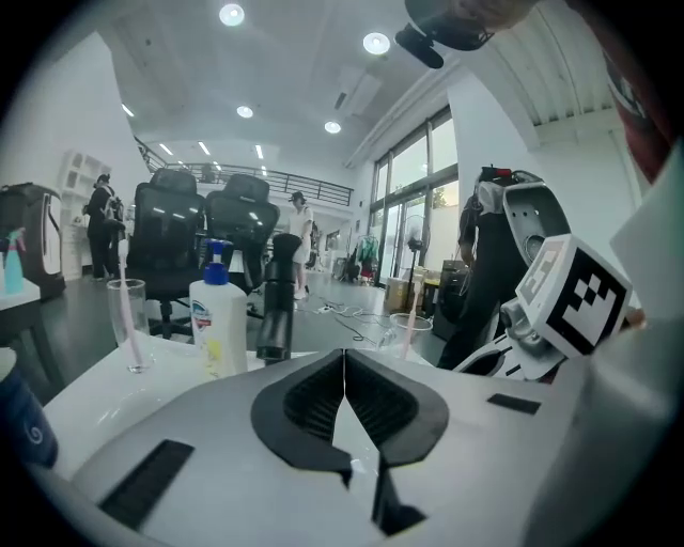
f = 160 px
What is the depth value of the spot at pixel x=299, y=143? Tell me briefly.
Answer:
The camera is 5.09 m from the spot at pixel x=299, y=143.
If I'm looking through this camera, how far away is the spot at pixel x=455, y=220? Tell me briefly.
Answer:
About 2.53 m from the camera.
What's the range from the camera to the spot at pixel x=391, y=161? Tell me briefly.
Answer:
Around 4.44 m.
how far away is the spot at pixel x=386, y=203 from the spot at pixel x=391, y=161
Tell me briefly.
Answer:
Around 1.48 m, point to point.
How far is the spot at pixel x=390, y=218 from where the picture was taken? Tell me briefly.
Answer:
Maybe 4.38 m.
